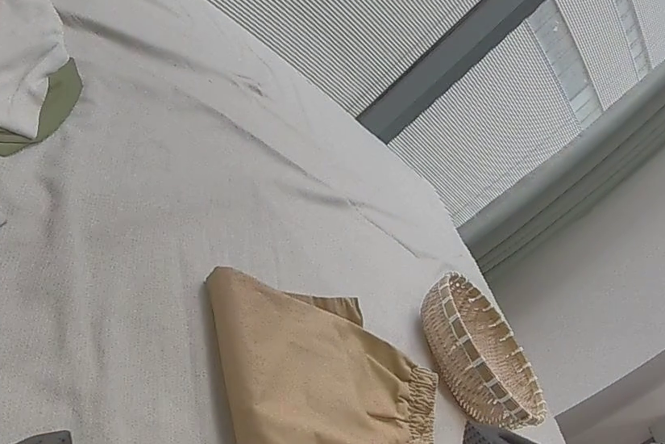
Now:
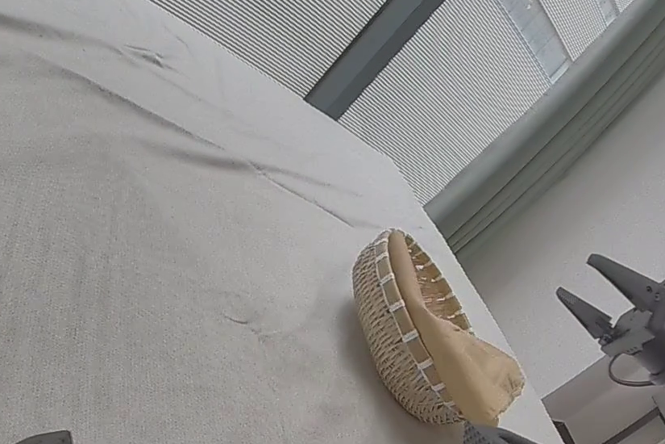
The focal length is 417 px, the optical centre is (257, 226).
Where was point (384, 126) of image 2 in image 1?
[423, 151]
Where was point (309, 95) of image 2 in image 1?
[362, 117]
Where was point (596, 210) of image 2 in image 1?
[613, 249]
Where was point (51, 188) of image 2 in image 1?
[228, 230]
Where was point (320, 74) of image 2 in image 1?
[372, 98]
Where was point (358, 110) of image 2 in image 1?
[404, 135]
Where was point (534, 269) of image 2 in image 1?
[551, 300]
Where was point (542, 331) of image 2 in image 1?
[557, 357]
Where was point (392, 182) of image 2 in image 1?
[441, 216]
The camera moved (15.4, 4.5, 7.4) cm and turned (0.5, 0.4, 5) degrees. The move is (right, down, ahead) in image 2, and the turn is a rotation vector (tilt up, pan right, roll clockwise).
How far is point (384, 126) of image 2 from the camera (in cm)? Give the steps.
Same point in image 1: (423, 151)
Lens distortion: too large to triangulate
Estimated depth ≈ 149.0 cm
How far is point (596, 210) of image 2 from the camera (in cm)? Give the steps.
Same point in image 1: (613, 249)
Lens distortion: too large to triangulate
Estimated depth ≈ 149.1 cm
